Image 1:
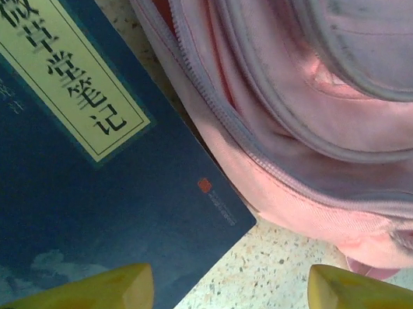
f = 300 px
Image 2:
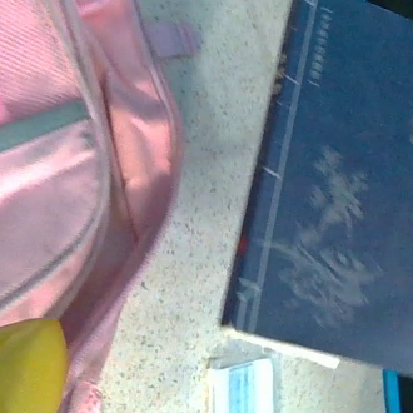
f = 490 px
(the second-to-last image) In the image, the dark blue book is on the left.
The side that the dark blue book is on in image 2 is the right.
